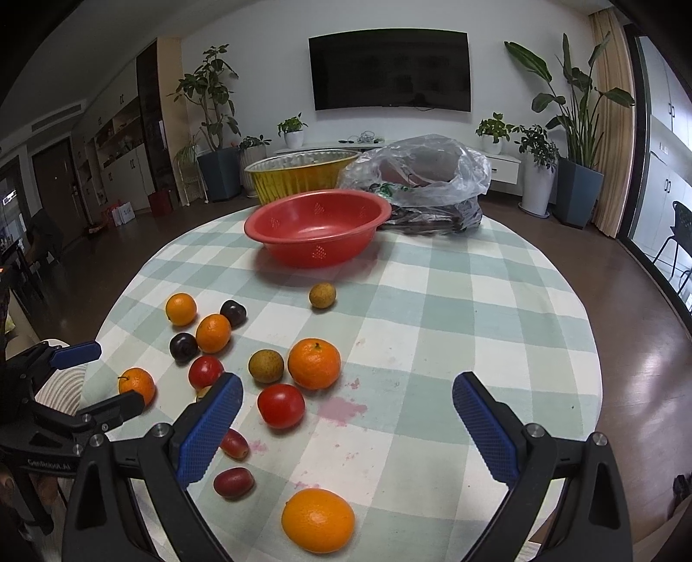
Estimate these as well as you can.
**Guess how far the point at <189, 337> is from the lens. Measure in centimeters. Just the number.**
22.0

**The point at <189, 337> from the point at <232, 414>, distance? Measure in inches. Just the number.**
6.4

